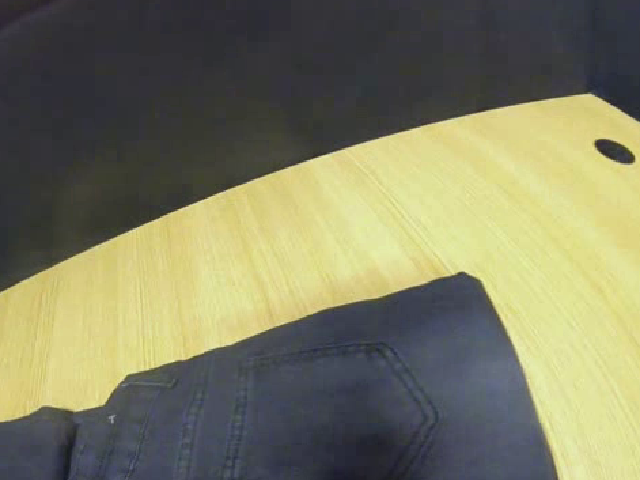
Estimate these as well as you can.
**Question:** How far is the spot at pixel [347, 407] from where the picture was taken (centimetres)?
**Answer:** 21.8 centimetres

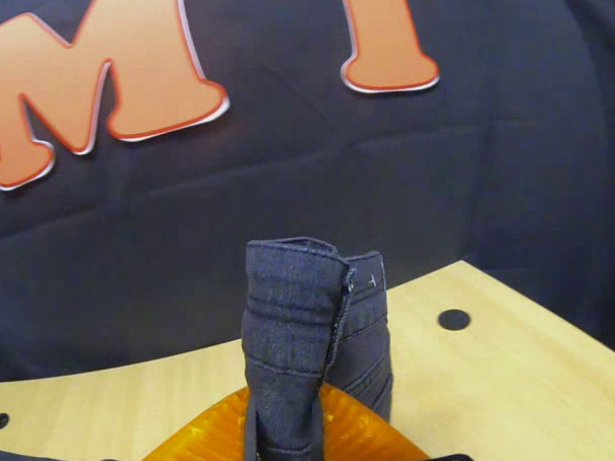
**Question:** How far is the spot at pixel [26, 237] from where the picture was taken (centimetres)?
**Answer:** 40.0 centimetres

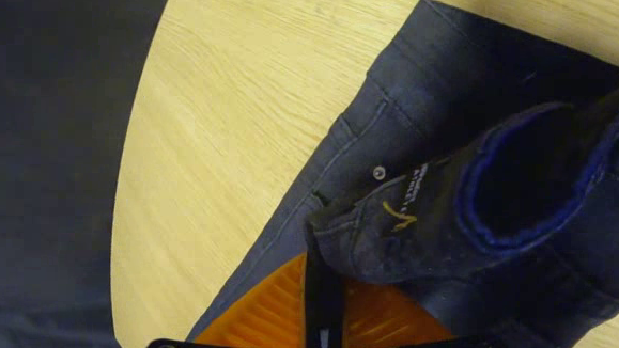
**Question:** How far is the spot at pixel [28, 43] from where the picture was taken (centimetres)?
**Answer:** 22.5 centimetres

